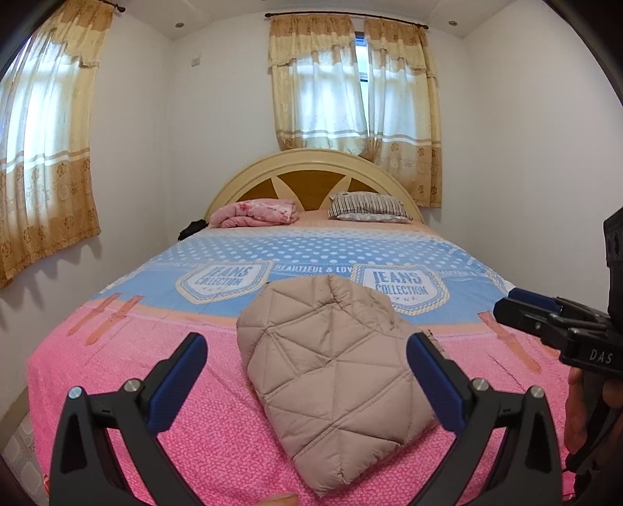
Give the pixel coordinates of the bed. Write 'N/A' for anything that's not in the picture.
column 195, row 428

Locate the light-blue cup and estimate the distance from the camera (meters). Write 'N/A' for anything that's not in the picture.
N/A

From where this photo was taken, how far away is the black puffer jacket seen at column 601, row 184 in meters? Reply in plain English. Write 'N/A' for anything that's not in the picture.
N/A

